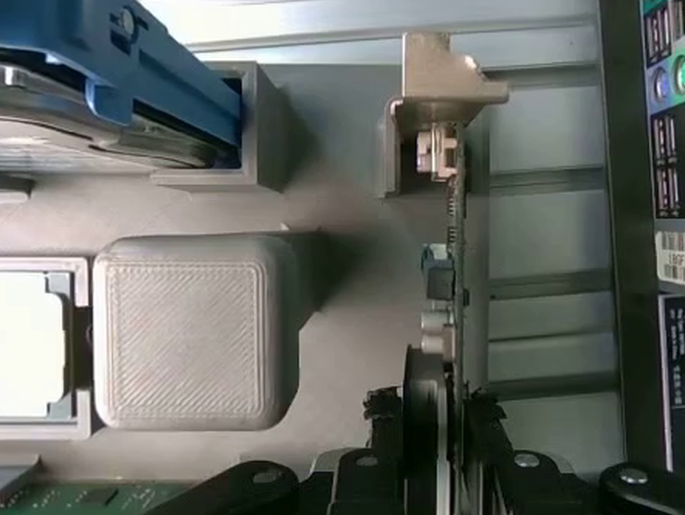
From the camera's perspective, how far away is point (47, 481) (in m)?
0.24

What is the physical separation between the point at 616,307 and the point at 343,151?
0.382ft

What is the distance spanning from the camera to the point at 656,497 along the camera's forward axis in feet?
0.30

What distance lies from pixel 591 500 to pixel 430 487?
0.05 meters

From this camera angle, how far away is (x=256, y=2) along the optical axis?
23.2 centimetres

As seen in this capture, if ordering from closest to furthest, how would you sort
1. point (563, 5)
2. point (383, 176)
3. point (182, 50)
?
1. point (182, 50)
2. point (383, 176)
3. point (563, 5)

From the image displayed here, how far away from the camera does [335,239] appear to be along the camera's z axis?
0.756ft

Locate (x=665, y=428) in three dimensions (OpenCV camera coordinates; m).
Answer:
(0.118, 0.063, 0.214)

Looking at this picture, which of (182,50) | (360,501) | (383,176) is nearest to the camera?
(360,501)

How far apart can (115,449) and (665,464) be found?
205 millimetres

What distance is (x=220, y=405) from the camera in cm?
9.2

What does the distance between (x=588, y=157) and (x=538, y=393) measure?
9.3 cm

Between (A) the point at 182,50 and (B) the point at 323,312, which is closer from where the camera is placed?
(A) the point at 182,50

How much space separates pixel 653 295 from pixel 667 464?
2.48 inches

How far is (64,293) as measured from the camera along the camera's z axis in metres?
0.23

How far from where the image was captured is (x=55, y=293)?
22.3 centimetres

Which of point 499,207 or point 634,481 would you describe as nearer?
point 634,481

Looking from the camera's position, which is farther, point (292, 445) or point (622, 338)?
point (292, 445)

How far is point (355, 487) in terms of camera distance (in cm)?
9.9

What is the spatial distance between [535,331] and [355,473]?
0.480 ft

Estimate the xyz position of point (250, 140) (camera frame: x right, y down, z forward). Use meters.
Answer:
(-0.028, -0.036, 0.190)

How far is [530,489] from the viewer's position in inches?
3.75

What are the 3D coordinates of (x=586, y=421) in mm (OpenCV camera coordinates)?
(95, 64, 232)
